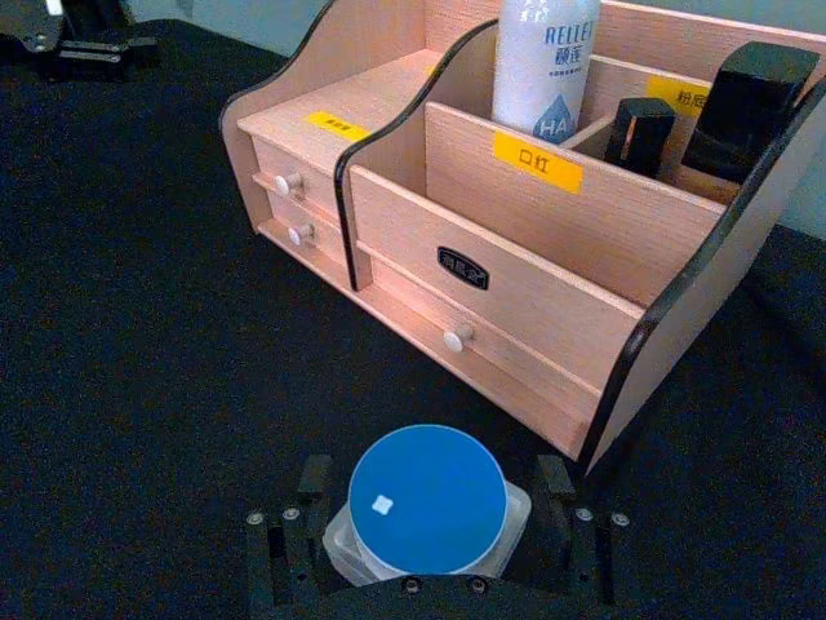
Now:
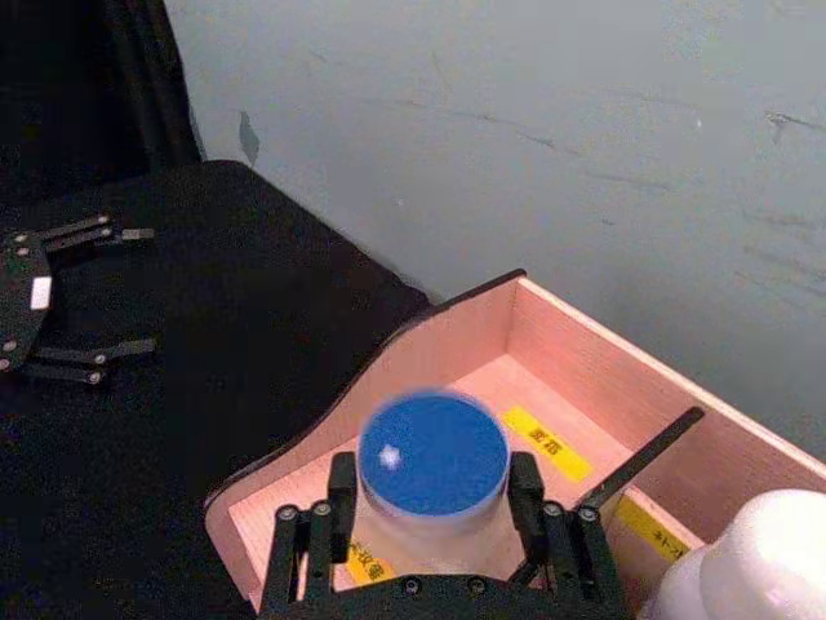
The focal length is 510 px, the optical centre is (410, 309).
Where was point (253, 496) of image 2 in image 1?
[252, 117]
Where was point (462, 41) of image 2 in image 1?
out of view
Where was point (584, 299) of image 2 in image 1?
hidden
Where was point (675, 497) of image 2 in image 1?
hidden
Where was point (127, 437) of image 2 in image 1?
[132, 178]
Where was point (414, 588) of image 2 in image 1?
on the gripper
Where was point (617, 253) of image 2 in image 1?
out of view
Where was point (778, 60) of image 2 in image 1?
out of view
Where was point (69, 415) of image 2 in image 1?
[77, 173]
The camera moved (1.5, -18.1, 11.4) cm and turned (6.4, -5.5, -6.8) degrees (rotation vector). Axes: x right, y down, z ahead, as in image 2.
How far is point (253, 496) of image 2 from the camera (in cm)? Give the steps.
Same point in image 1: (252, 117)
Lens distortion: small
Without the rotation = (252, 117) rotated by (-6.4, 5.5, 6.8) degrees = (328, 170)
Disparity in y = 170 − 496 = -326 px
Pixels from centre = 170 − 309 = -139 px
Depth = (focal length × move down − pixels from centre × move ahead) / disparity = (510 × (-18.1) − (-139) × 11.4) / (-326) = (-9231 − (-1584.6)) / (-326) = -7646.4 / (-326) = 23.5 cm
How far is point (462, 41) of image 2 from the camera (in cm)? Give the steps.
Same point in image 1: out of view, so can't triangulate
Estimated depth ≈ 33.7 cm
